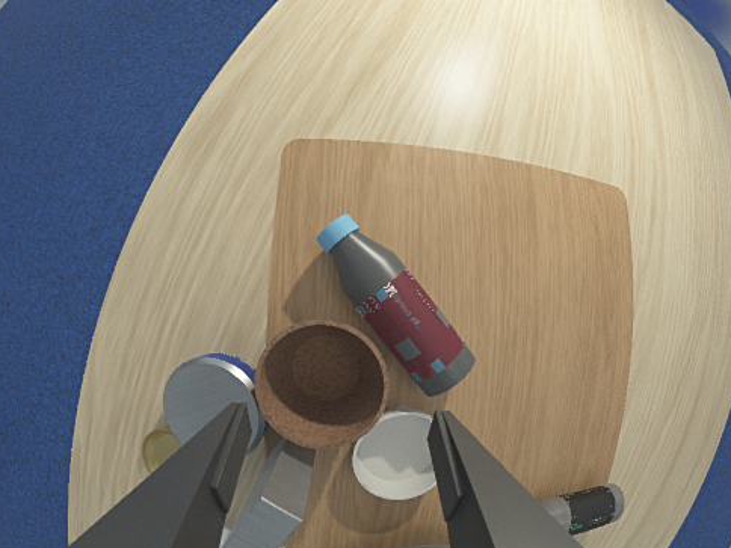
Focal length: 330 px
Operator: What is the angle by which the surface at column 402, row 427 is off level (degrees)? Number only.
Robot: 0
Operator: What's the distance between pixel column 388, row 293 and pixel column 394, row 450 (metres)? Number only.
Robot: 0.136
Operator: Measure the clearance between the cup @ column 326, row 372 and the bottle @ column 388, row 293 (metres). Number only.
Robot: 0.012
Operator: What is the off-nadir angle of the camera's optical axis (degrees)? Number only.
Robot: 7
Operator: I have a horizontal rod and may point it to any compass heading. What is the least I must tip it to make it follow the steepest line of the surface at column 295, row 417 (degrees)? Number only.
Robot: 82
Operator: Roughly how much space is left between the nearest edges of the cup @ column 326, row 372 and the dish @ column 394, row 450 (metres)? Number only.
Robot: 0.016
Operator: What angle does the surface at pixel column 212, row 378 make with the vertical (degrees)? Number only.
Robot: 90
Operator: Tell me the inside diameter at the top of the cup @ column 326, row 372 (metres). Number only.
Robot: 0.074
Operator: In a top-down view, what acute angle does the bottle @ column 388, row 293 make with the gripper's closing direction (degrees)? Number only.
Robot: 49
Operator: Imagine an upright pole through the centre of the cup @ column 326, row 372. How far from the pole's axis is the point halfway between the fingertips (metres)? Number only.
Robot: 0.014
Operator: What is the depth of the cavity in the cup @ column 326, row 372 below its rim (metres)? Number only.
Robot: 0.066
